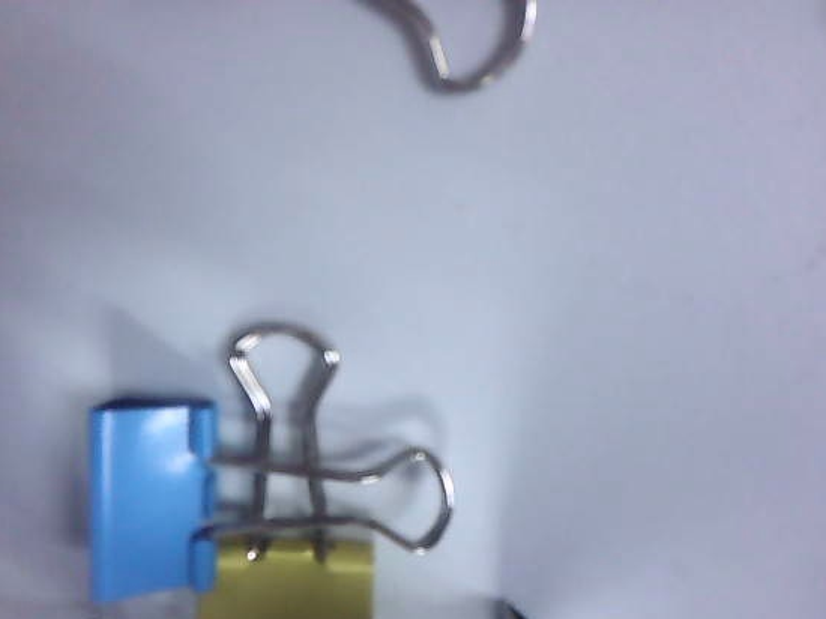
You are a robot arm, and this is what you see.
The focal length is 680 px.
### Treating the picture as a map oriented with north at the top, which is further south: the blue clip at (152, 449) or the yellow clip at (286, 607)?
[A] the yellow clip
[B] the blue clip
A

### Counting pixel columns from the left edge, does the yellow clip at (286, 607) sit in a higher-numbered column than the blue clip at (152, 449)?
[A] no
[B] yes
B

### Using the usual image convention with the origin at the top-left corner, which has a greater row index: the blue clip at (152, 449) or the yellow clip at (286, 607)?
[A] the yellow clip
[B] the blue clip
A

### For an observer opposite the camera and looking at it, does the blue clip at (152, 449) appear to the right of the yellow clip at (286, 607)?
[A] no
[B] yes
B

